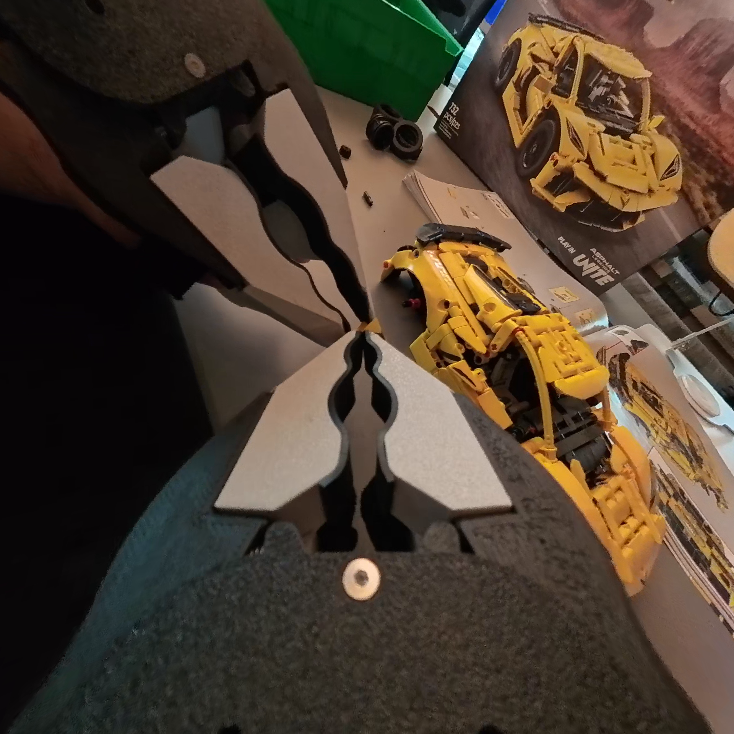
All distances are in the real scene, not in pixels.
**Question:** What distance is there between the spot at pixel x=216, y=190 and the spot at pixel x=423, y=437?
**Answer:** 103mm

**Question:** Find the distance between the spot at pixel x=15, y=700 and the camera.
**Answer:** 81mm

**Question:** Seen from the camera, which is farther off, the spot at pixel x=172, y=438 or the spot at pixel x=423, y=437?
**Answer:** the spot at pixel x=172, y=438

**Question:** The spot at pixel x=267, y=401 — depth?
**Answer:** 92mm

